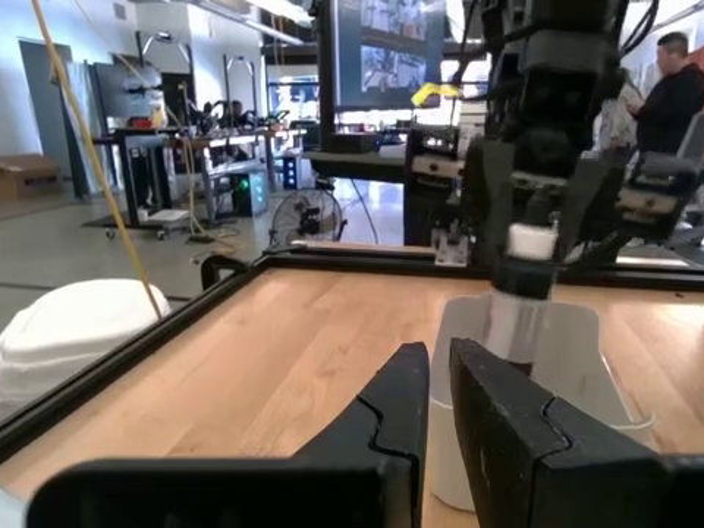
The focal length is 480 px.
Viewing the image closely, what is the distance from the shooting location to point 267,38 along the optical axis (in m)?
4.997

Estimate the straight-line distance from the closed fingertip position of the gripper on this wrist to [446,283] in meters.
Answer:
0.637

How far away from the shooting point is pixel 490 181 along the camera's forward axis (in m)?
0.284

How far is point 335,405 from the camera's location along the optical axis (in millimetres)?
436

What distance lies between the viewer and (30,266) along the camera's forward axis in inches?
143.13

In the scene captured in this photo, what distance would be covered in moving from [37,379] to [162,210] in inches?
142.85

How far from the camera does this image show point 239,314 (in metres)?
0.645

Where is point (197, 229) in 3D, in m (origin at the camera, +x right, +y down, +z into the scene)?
(-1.333, -0.298, 4.249)

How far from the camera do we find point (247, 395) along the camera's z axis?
459 millimetres

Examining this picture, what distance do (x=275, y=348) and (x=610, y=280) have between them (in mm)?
510

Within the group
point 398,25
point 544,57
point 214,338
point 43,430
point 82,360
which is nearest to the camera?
point 544,57

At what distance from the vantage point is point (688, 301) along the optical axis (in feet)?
2.081

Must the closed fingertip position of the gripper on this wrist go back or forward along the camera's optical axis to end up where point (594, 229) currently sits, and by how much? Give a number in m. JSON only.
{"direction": "forward", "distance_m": 0.176}

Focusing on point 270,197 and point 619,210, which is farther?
point 270,197

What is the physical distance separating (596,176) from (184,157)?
171.38 inches

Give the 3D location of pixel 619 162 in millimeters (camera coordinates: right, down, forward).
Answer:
(161, -61, 273)

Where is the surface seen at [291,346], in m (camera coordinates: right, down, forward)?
(-0.068, 0.095, 0.550)

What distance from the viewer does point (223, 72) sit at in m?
4.957

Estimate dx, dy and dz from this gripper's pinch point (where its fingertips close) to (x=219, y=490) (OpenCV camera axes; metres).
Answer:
(-0.029, -0.003, -0.071)

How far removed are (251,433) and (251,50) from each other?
5287 millimetres

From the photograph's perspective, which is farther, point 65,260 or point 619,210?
point 65,260

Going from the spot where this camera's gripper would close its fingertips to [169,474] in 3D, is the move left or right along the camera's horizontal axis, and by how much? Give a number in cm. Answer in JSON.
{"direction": "left", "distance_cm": 3.3}

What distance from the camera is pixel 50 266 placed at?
3.625 meters

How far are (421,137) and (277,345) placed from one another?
328mm

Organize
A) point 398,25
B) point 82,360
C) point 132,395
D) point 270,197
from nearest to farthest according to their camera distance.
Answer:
point 132,395 → point 82,360 → point 398,25 → point 270,197

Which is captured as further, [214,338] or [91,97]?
[91,97]

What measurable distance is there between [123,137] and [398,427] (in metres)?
4.380
